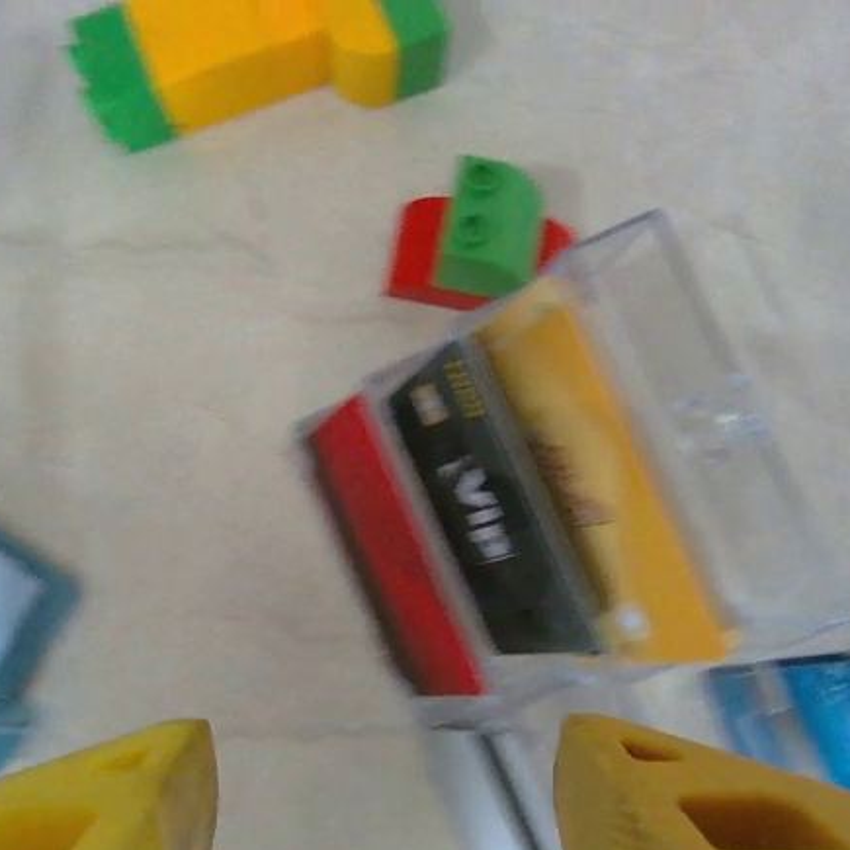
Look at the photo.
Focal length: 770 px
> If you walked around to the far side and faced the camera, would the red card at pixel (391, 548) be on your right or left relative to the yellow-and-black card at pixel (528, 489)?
right
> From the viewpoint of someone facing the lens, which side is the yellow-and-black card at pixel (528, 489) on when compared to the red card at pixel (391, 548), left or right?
left
